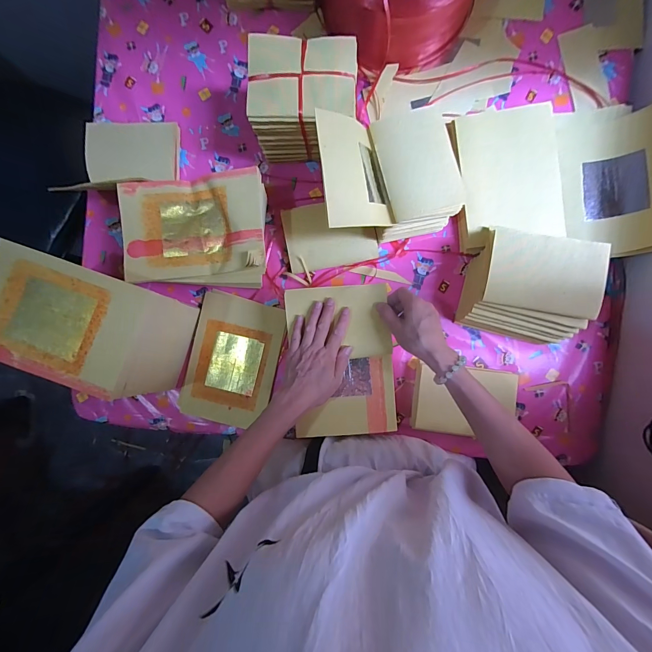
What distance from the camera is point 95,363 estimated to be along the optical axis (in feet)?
1.473

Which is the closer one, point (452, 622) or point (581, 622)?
point (452, 622)

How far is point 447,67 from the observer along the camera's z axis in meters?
0.599

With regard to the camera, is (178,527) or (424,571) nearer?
(424,571)

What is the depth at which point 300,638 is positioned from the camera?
0.600ft

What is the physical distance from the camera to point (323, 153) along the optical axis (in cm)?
45.7

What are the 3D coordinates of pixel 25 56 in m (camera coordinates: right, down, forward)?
(-0.936, -0.837, 1.034)

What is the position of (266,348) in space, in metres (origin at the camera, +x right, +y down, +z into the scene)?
(-0.111, 0.042, 0.618)

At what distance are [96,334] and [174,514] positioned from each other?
10.30 inches

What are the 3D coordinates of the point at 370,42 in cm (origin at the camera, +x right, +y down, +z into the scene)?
(7.6, -48.5, 56.9)

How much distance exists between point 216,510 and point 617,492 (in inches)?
24.47

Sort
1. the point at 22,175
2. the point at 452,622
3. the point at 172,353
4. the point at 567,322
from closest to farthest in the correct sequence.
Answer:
the point at 452,622 < the point at 567,322 < the point at 172,353 < the point at 22,175

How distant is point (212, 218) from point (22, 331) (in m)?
0.307

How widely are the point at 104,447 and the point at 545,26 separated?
1.819 meters

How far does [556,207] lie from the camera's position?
575 millimetres

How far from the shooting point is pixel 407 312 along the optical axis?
0.471 m

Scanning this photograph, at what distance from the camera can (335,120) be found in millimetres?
465

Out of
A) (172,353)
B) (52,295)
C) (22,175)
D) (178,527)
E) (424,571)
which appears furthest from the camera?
(22,175)

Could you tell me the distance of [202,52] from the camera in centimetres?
61.2

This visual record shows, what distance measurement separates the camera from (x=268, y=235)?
2.044ft

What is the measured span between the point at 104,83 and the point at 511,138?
73.5 cm

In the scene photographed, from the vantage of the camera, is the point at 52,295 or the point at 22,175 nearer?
the point at 52,295

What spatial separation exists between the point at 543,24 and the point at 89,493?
187.9 centimetres
